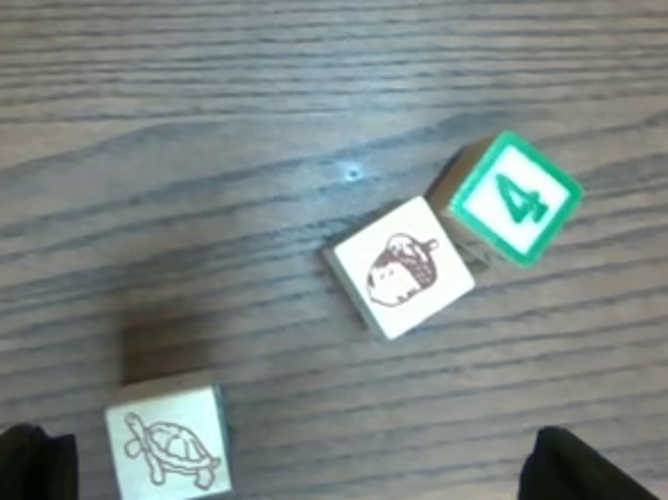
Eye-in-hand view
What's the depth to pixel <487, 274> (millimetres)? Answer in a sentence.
Judging by eye, pixel <487, 274> is 243 millimetres from the camera.
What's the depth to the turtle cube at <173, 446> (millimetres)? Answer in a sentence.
Judging by eye, the turtle cube at <173, 446> is 200 millimetres from the camera.
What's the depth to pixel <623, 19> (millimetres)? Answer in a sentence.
Judging by eye, pixel <623, 19> is 253 millimetres from the camera.
